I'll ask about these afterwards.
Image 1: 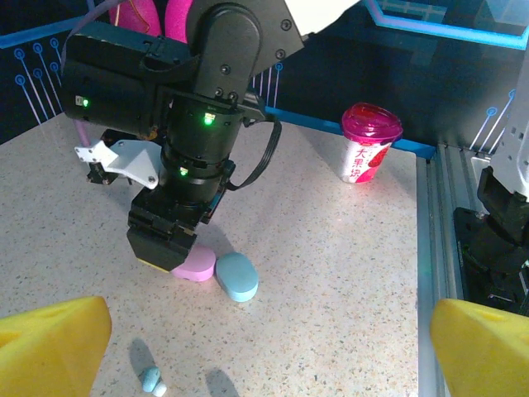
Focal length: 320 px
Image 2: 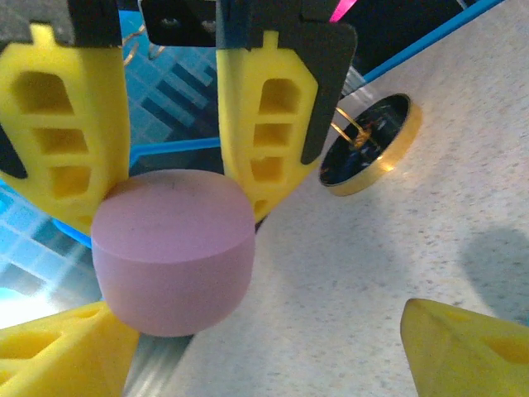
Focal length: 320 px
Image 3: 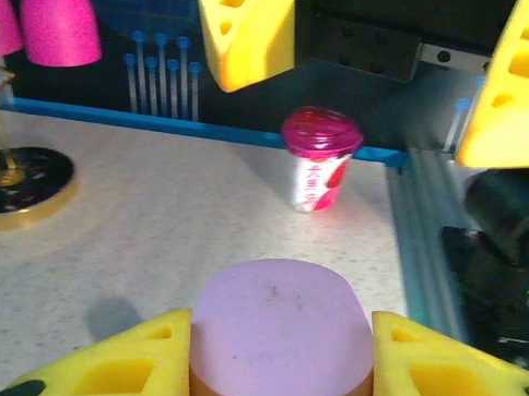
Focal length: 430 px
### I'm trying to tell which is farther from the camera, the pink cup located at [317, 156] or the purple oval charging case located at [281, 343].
pink cup

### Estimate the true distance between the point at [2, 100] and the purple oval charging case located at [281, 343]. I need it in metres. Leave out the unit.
0.831

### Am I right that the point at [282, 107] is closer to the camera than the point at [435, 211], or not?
Nope

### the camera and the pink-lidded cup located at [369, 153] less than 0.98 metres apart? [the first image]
Yep

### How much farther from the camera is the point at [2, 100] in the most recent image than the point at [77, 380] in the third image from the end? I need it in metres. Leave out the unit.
0.666

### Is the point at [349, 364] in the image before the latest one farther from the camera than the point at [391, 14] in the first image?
Nope

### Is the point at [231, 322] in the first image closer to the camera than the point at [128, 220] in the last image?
Yep

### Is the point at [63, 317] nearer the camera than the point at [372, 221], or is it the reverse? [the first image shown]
point at [63, 317]

